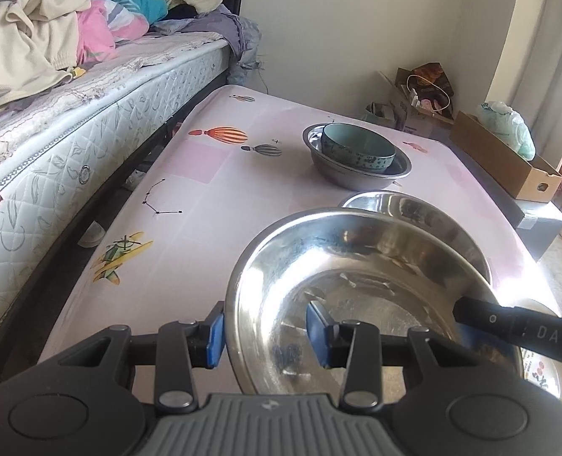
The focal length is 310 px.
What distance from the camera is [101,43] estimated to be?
29.17 inches

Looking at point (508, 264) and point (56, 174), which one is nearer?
point (508, 264)

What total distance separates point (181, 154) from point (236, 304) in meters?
0.342

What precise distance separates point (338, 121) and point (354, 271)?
0.540 m

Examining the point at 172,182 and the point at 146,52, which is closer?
the point at 172,182

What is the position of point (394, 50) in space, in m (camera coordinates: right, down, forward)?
(0.703, -1.090, 1.611)

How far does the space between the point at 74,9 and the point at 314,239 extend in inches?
37.97

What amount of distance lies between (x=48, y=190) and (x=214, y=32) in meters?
1.190

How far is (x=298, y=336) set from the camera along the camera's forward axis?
0.540 feet

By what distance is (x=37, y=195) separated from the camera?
432mm

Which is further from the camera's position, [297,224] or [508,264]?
[508,264]

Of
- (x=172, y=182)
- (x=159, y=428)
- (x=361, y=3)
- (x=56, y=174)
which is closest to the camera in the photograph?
(x=159, y=428)

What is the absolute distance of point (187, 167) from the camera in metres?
0.401

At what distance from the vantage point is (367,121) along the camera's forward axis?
1677 millimetres

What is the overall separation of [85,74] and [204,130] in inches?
17.11

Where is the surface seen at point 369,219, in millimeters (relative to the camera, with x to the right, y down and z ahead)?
(60, -6, 207)

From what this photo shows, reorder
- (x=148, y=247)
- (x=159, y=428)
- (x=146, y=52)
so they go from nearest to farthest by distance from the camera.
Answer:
1. (x=159, y=428)
2. (x=148, y=247)
3. (x=146, y=52)

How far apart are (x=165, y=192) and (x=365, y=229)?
24.3cm

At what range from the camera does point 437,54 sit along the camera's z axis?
1567 mm

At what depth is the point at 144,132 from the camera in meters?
0.846

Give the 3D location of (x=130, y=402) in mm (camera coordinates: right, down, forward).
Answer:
(-32, 37, 54)

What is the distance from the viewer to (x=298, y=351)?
0.519 feet

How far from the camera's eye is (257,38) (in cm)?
145.7
